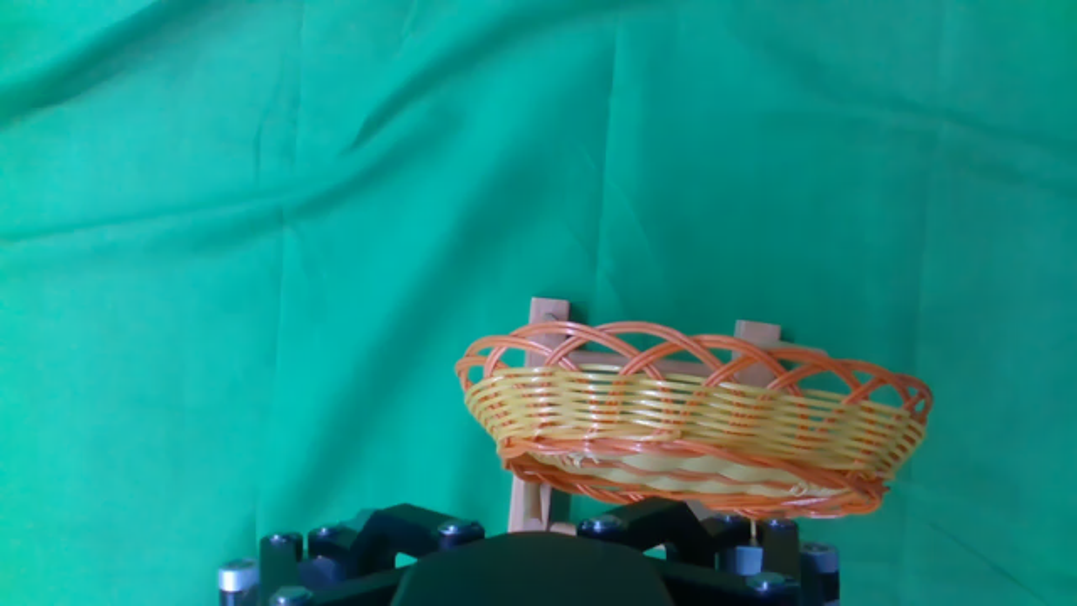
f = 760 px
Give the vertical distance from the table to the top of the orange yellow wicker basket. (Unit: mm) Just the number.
143
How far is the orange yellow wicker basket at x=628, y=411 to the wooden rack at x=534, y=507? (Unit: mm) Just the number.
128
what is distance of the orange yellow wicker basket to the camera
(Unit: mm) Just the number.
293
